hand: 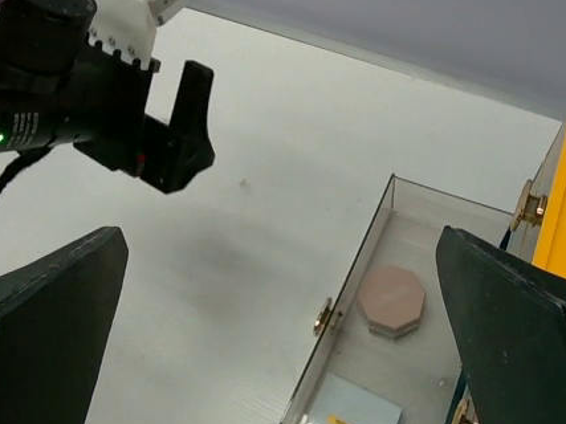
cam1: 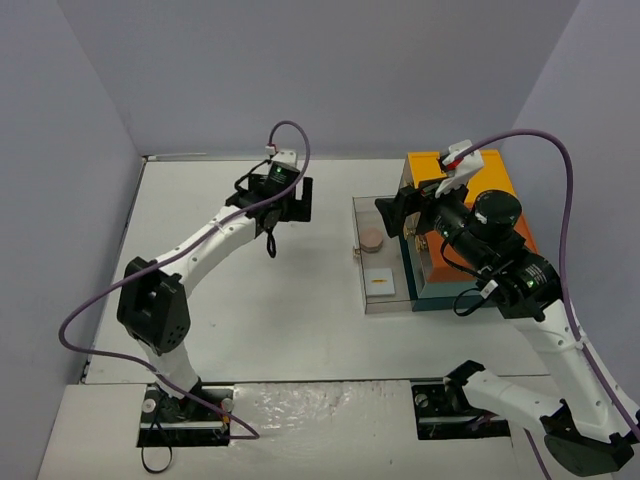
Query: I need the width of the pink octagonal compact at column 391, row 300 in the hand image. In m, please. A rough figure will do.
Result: 0.06 m
